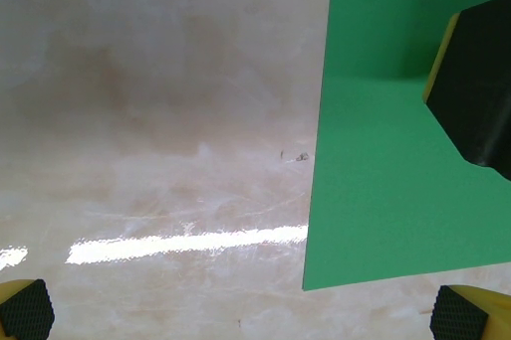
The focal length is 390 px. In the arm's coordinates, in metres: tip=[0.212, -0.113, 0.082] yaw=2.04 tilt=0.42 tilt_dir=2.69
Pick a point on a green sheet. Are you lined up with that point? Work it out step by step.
Green sheet: pixel (402, 208)
Where the gripper would land: (182, 208)
Offset right in the picture ≈ 0.110 m
Offset up in the picture ≈ -0.011 m
Picture right, in the arm's axes = (cos(yaw), sin(yaw)) = (cos(2.04), sin(2.04)) = (-0.452, 0.892)
Picture up, in the arm's axes = (-sin(yaw), cos(yaw)) = (-0.892, -0.452)
Move = offset right × picture right + offset up × picture up = 0.110 × (-0.452, 0.892) + (-0.011) × (-0.892, -0.452) = (-0.040, 0.103) m
Target = tip + move = (0.212, -0.113) + (-0.040, 0.103) = (0.172, -0.010) m
Length of the move = √((-0.040)² + 0.103²) = 0.110 m
Lined up (within 0.02 m)? 0.110 ≥ 0.02, so no
